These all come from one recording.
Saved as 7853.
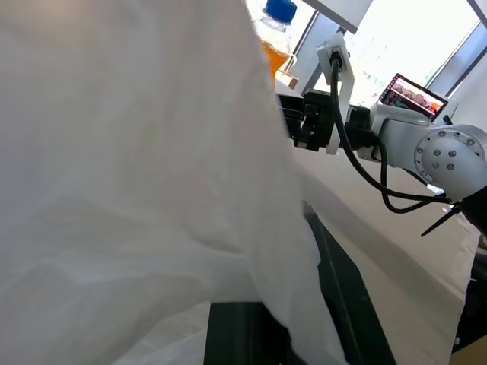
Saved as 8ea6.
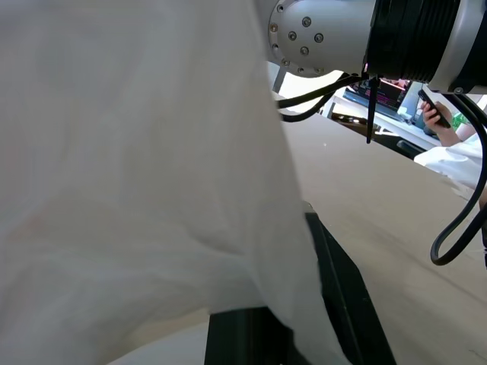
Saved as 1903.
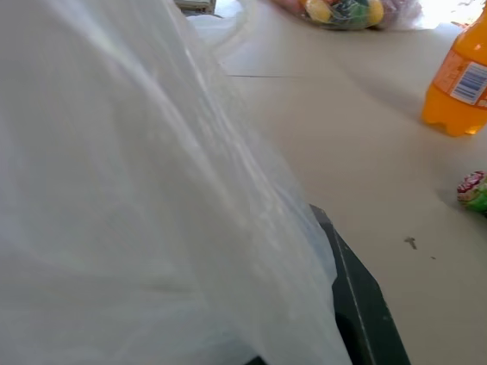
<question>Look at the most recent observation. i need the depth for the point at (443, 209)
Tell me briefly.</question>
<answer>Around 21.0 centimeters.</answer>
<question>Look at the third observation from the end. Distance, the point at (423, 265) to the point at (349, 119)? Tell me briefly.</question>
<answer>Just about 18.3 centimeters.</answer>
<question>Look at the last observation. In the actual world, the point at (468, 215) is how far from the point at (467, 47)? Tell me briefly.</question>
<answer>Straight line: 15.2 centimeters.</answer>
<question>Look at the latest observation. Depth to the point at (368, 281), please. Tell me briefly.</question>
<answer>7.0 centimeters.</answer>
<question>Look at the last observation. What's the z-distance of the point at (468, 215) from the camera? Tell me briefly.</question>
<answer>Estimated at 21.0 centimeters.</answer>
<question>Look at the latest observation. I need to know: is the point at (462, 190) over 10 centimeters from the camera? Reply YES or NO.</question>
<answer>YES</answer>
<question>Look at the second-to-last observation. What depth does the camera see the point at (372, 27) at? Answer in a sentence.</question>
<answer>The point at (372, 27) sits about 16.3 centimeters away.</answer>
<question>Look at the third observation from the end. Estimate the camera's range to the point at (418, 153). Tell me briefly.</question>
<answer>Maybe 27.4 centimeters.</answer>
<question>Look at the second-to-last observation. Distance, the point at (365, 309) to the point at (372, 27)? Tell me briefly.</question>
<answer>approx 15.7 centimeters</answer>
